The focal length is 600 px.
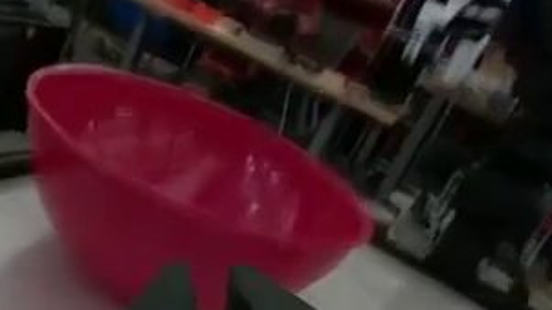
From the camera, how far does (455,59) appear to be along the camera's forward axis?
2442 mm

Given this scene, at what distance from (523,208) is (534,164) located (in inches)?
1.95

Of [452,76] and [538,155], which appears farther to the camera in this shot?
[452,76]

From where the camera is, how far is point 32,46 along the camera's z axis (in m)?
2.42

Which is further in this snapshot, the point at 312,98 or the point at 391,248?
the point at 312,98

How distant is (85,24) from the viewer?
11.848ft

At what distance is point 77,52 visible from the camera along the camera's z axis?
3643 millimetres

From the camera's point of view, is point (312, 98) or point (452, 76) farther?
point (312, 98)

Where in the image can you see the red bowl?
(189, 204)

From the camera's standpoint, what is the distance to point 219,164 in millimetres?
501

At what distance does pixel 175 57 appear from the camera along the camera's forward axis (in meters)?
3.47

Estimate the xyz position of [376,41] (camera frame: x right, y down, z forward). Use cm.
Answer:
(55.7, -64.9, 362.1)

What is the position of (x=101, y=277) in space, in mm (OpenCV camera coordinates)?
(-115, 82, 378)

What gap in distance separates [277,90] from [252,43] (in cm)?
30.0

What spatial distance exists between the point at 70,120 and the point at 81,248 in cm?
11.2

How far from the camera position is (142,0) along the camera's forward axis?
295.2cm

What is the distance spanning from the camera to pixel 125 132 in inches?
18.56

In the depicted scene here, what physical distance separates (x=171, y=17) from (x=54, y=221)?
265.1cm
